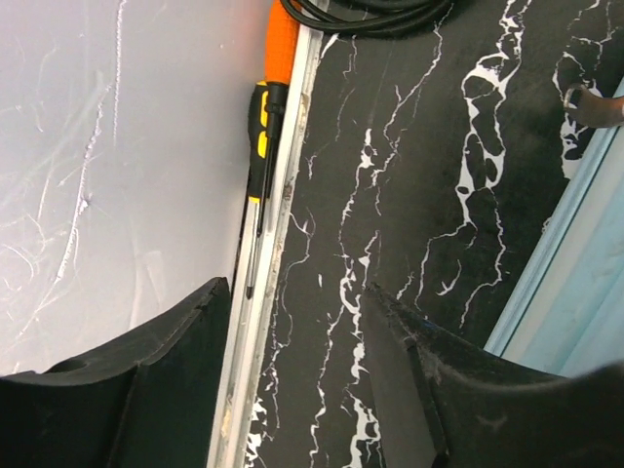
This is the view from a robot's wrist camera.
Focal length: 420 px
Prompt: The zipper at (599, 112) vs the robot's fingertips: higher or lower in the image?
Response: Higher.

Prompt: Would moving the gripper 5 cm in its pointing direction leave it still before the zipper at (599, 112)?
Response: Yes.

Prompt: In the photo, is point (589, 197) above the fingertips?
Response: Yes.

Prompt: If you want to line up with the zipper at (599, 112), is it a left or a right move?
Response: Right.

